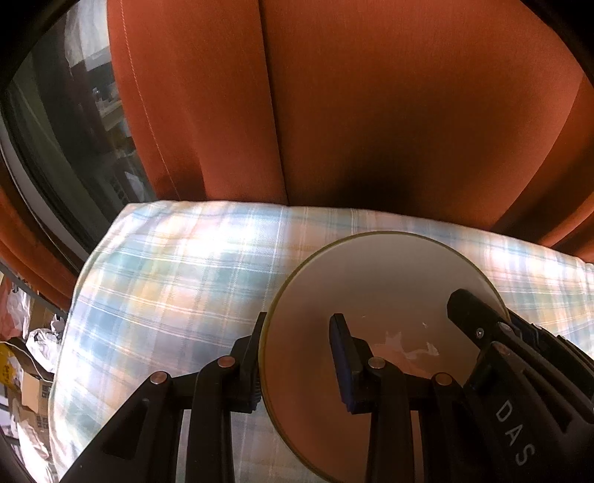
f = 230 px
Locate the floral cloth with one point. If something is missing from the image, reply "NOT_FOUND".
NOT_FOUND
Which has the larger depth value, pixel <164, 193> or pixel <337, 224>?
Pixel <164, 193> lies farther out.
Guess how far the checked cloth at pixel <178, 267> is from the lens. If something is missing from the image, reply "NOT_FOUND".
Maybe 8.0 inches.
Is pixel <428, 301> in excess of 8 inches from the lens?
no
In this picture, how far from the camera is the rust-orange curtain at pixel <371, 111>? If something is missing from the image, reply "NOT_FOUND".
The camera is 5.9 inches from the rust-orange curtain at pixel <371, 111>.
